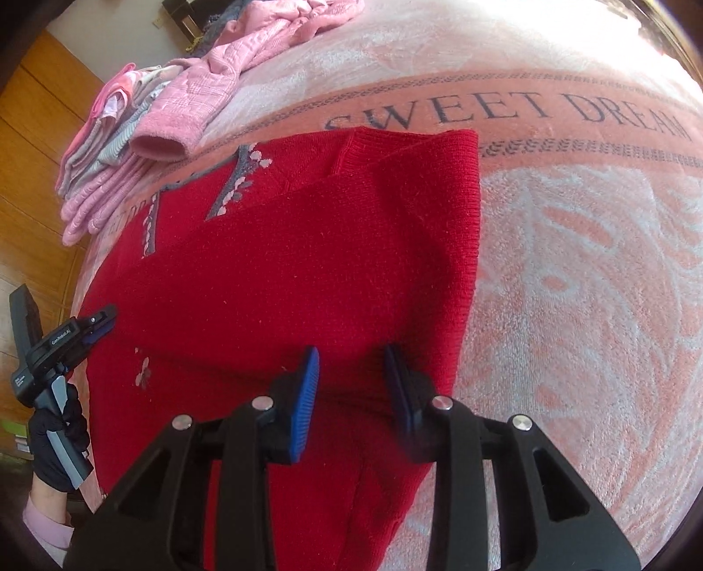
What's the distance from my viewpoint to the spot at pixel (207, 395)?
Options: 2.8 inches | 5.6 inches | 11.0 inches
5.6 inches
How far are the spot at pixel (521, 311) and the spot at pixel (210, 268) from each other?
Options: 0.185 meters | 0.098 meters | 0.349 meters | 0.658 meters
0.185 meters
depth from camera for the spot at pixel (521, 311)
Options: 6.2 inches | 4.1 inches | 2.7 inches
4.1 inches
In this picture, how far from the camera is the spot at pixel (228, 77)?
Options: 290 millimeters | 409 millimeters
290 millimeters
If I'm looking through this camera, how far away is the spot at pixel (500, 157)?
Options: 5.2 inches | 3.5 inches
5.2 inches
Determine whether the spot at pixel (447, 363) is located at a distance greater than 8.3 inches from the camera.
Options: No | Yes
No
